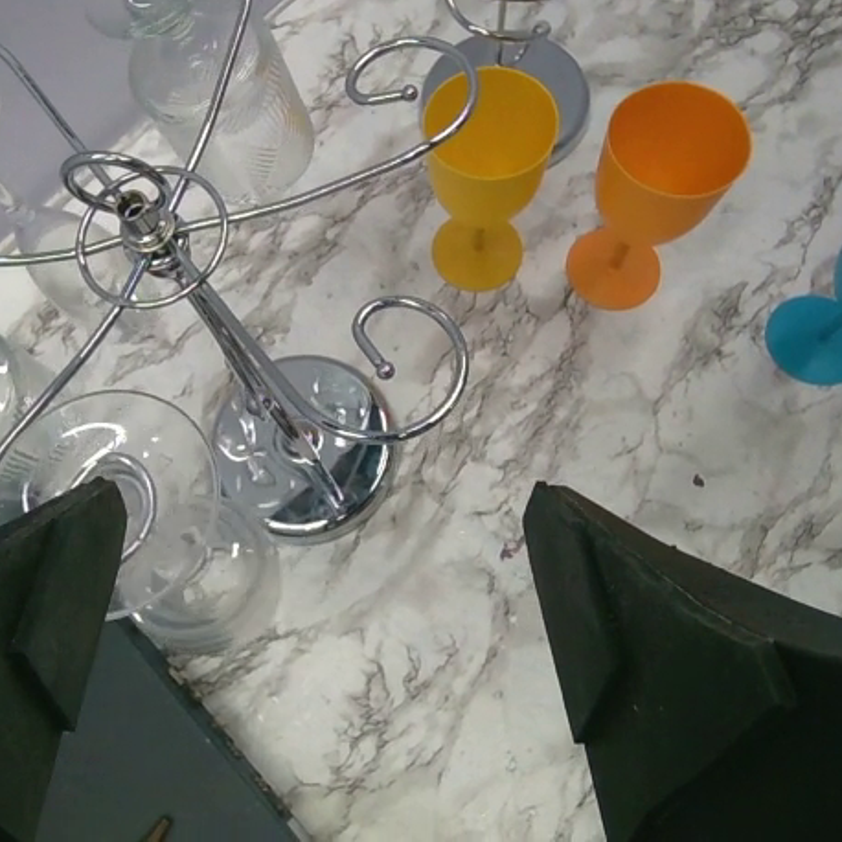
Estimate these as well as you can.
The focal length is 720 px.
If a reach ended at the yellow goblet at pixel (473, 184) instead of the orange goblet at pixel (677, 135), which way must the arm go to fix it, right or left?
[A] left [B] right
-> [B]
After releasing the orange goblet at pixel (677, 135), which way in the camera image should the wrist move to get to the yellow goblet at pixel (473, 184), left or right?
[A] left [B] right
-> [A]
